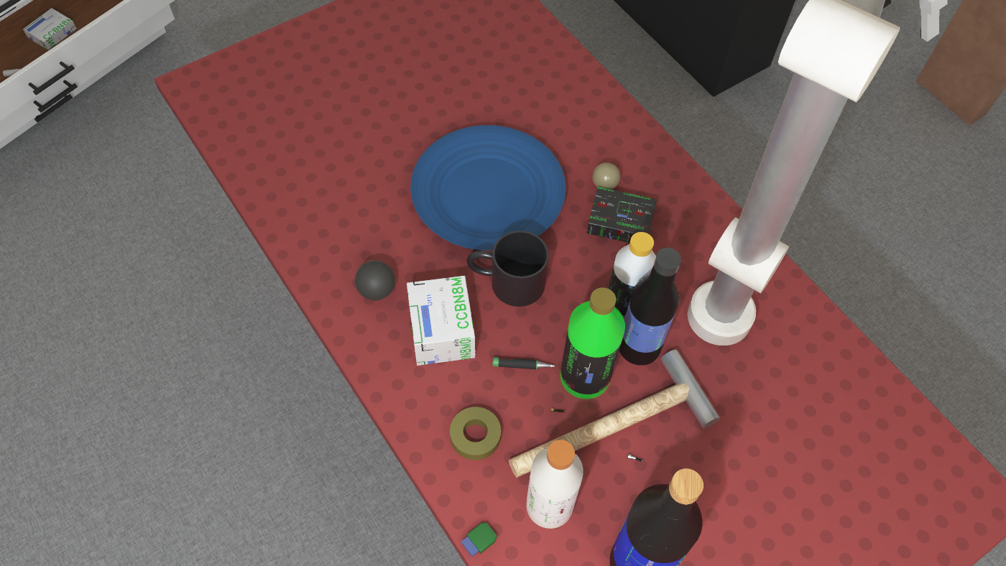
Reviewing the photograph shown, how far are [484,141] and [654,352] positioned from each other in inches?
17.47

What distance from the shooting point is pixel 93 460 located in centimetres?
186.6

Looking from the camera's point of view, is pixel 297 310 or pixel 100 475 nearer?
pixel 100 475

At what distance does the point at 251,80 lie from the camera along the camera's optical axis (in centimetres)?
152.9

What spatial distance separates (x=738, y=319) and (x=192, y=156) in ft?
4.952

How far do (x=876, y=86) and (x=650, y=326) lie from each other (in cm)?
158.9

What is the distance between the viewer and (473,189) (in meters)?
1.420

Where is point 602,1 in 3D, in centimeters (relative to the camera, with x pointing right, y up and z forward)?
(27.7, 78.2, 257.1)

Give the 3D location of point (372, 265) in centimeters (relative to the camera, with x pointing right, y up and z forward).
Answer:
(-18.1, 2.4, 128.6)

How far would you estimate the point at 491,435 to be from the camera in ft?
3.942

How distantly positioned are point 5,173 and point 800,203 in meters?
1.918

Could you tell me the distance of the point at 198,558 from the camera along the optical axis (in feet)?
5.815

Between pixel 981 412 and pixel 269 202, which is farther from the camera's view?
pixel 981 412

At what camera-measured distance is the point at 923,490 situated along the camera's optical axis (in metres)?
1.197

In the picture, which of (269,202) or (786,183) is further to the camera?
(269,202)

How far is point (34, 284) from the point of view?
81.51 inches

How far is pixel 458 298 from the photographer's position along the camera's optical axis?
49.39 inches
